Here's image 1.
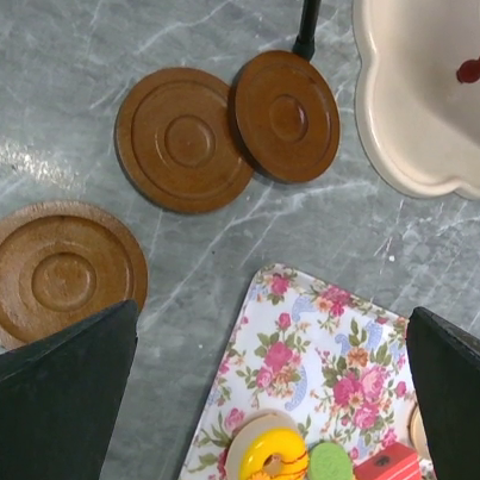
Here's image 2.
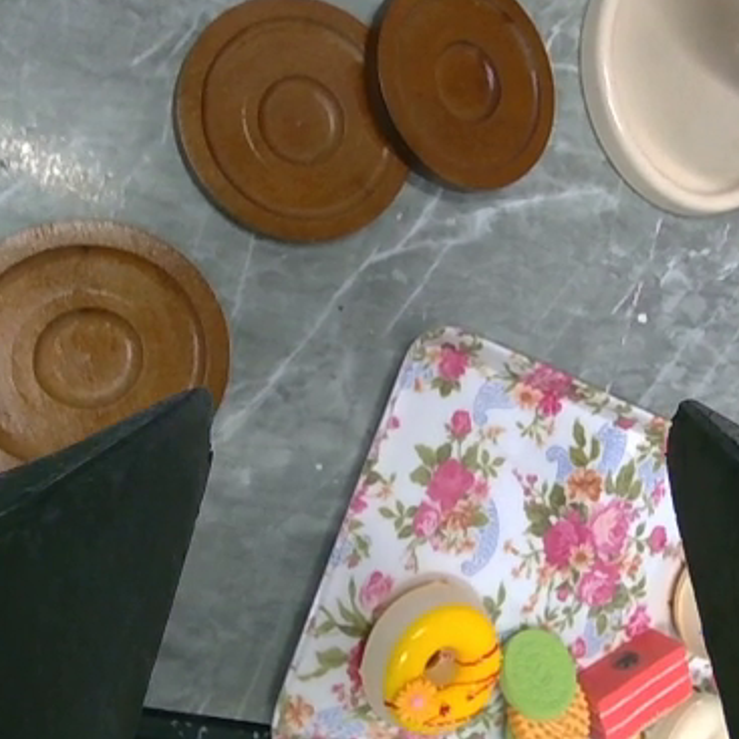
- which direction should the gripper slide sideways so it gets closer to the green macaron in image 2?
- right
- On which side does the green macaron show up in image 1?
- right
